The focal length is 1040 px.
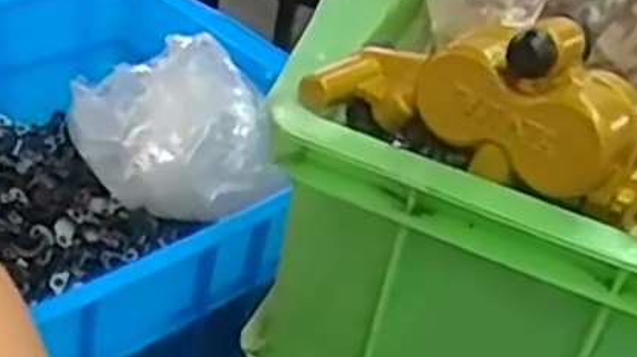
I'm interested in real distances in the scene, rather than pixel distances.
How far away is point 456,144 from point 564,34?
0.144 feet

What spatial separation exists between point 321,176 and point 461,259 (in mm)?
50

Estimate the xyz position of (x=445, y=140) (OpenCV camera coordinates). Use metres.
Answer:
(0.038, -0.011, 0.319)

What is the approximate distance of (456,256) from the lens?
32.2 centimetres

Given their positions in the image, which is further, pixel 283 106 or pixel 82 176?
pixel 82 176

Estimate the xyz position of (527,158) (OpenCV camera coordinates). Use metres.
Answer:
(0.059, -0.006, 0.304)

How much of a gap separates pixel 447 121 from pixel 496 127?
16 millimetres

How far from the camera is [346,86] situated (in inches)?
13.16

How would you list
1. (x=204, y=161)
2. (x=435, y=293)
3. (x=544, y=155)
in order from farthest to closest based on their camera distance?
1. (x=204, y=161)
2. (x=435, y=293)
3. (x=544, y=155)

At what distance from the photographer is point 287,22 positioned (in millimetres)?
1300

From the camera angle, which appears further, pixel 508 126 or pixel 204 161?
pixel 204 161

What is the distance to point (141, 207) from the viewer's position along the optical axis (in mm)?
846

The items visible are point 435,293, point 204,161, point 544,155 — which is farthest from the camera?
point 204,161

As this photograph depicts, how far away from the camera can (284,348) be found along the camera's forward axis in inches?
15.03

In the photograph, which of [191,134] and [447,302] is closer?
[447,302]

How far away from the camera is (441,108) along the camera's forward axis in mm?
317

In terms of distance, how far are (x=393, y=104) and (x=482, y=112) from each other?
0.031 metres

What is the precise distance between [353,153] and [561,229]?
63 millimetres

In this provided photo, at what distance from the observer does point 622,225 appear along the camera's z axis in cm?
30.4

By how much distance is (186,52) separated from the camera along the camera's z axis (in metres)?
0.883

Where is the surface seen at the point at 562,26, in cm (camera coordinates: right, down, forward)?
(6.7, -4.2, 30.0)

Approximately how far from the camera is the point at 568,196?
0.303 metres
